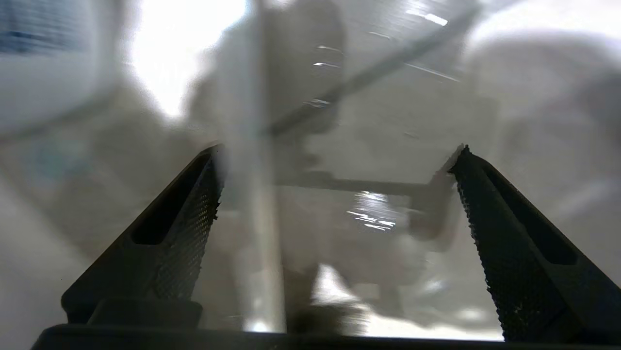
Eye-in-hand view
1. How far from the camera would you say the point at [486, 109] is, in centimetres? A rough figure will do. Write numbers in words.
eleven centimetres
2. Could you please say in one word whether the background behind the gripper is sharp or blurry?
Blurry
3. I need to know if the point at [253, 55] is closer than 6 centimetres to the camera. Answer yes or no.
no
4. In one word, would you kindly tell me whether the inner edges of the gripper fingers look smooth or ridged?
Ridged
5. Depth to the point at [259, 38], please. In centimetres, please. A rough figure will do. Write numbers in words.
eleven centimetres
6. What depth does the camera see the point at [259, 194] at, in centimetres? A rough figure will do. Write numbers in words.
thirteen centimetres
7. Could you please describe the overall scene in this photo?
Two black gripper fingers reach in from the lower left and lower right, in front of a shiny, greyish background with bright reflections. A pale vertical strip runs down the left of centre, and a whitish shape with a bluish patch sits in the upper left corner.
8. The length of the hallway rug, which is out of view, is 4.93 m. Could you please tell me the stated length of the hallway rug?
The hallway rug is stated to be 4.93 m long.
